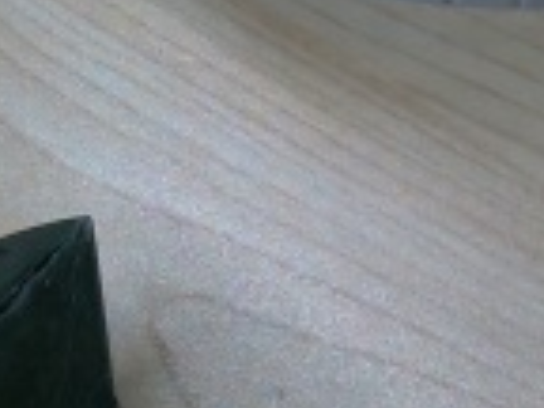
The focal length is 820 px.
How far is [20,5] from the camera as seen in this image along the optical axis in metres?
0.133

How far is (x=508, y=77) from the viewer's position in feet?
0.371

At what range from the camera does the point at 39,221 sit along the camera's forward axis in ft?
0.375

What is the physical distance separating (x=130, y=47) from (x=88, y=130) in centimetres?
1.5

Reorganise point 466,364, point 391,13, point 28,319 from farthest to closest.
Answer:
1. point 391,13
2. point 466,364
3. point 28,319

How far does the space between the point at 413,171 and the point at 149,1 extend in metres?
0.050

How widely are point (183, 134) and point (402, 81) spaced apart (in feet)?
0.103

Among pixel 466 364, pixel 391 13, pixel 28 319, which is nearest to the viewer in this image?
pixel 28 319

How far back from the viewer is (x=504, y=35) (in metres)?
0.116

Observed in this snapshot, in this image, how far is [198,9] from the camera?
12.7 cm

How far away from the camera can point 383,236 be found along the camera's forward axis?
105mm

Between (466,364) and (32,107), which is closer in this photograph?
(466,364)

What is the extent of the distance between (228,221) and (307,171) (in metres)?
0.012

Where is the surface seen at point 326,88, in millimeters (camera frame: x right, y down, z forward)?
(8, -16, 117)

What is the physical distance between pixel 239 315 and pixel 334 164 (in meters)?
0.024

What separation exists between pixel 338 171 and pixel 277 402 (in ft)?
0.103

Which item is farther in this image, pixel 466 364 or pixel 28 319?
pixel 466 364

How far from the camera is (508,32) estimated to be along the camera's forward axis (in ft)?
0.383

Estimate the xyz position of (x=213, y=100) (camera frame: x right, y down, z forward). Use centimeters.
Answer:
(-0.8, -1.5, 11.9)

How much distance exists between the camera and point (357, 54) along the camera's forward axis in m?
0.119

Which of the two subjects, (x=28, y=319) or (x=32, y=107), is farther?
(x=32, y=107)

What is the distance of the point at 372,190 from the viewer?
0.108 m

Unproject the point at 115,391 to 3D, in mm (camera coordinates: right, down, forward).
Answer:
(-18, 22, 102)
